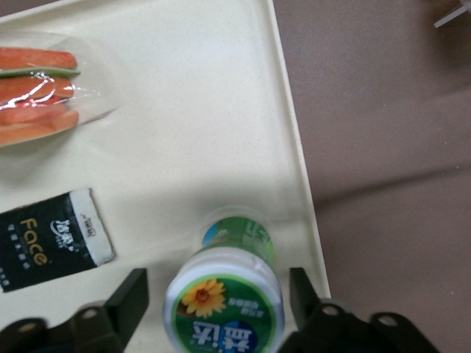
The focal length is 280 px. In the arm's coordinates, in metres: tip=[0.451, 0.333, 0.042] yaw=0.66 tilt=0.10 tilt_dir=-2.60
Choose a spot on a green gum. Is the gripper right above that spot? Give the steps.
Green gum: at (227, 297)
Where the gripper would land: (220, 274)
Offset right in the picture: about 0.009 m
Offset up in the picture: about 0.006 m, ignoring height (the point only appears below the landing spot because of the viewpoint)
Picture right, in the arm's axes = (cos(yaw), sin(yaw)) = (cos(0.66), sin(0.66)) = (0.790, 0.613)
Picture up, in the arm's axes = (-sin(yaw), cos(yaw)) = (-0.613, 0.790)
Move = offset right * picture right + offset up * picture up = 0.009 * (0.790, 0.613) + 0.006 * (-0.613, 0.790) = (0.003, 0.010) m
New position = tip + move = (0.451, 0.333) + (0.003, 0.010) = (0.454, 0.343) m
Length of the move = sqrt(0.003^2 + 0.010^2) = 0.010 m
Lined up (within 0.02 m)? 0.010 < 0.02, so yes
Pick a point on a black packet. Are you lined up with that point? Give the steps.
Black packet: at (52, 240)
Where the gripper would land: (220, 274)
Offset right in the picture: about -0.113 m
Offset up in the picture: about 0.012 m
Picture right, in the arm's axes = (cos(yaw), sin(yaw)) = (cos(0.66), sin(0.66)) = (0.790, 0.613)
Picture up, in the arm's axes = (-sin(yaw), cos(yaw)) = (-0.613, 0.790)
Move = offset right * picture right + offset up * picture up = -0.113 * (0.790, 0.613) + 0.012 * (-0.613, 0.790) = (-0.097, -0.060) m
New position = tip + move = (0.451, 0.333) + (-0.097, -0.060) = (0.354, 0.273) m
Length of the move = sqrt((-0.097)^2 + (-0.060)^2) = 0.114 m
Lined up (within 0.02 m)? 0.114 >= 0.02, so no
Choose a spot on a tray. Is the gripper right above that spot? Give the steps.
Tray: at (221, 109)
Where the gripper would land: (220, 274)
Offset right in the picture: about -0.005 m
Offset up in the picture: about 0.094 m
Picture right, in the arm's axes = (cos(yaw), sin(yaw)) = (cos(0.66), sin(0.66)) = (0.790, 0.613)
Picture up, in the arm's axes = (-sin(yaw), cos(yaw)) = (-0.613, 0.790)
Move = offset right * picture right + offset up * picture up = -0.005 * (0.790, 0.613) + 0.094 * (-0.613, 0.790) = (-0.062, 0.071) m
New position = tip + move = (0.451, 0.333) + (-0.062, 0.071) = (0.389, 0.404) m
Length of the move = sqrt((-0.062)^2 + 0.071^2) = 0.094 m
Lined up (within 0.02 m)? 0.094 >= 0.02, so no
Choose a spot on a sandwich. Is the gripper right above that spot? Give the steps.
Sandwich: at (41, 93)
Where the gripper would land: (220, 274)
Offset right in the picture: about -0.112 m
Offset up in the picture: about 0.105 m
Picture right, in the arm's axes = (cos(yaw), sin(yaw)) = (cos(0.66), sin(0.66)) = (0.790, 0.613)
Picture up, in the arm's axes = (-sin(yaw), cos(yaw)) = (-0.613, 0.790)
Move = offset right * picture right + offset up * picture up = -0.112 * (0.790, 0.613) + 0.105 * (-0.613, 0.790) = (-0.153, 0.014) m
New position = tip + move = (0.451, 0.333) + (-0.153, 0.014) = (0.298, 0.347) m
Length of the move = sqrt((-0.153)^2 + 0.014^2) = 0.154 m
Lined up (within 0.02 m)? 0.154 >= 0.02, so no
